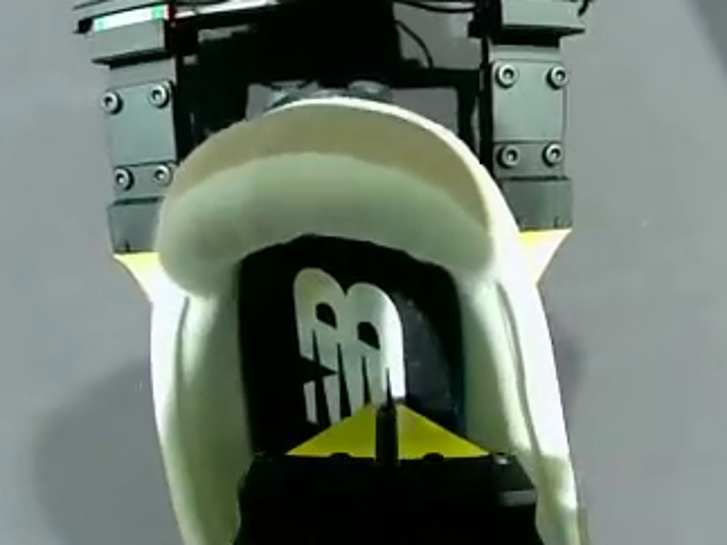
depth to the point at 631,338: 18 centimeters.
real distance the point at 631,338 to the black insole seen at 347,338: 13 centimeters.
relative depth the point at 129,356 wrt the black insole seen at 347,338: 5 centimeters.
distance from camera to the point at 75,510: 17 centimeters.
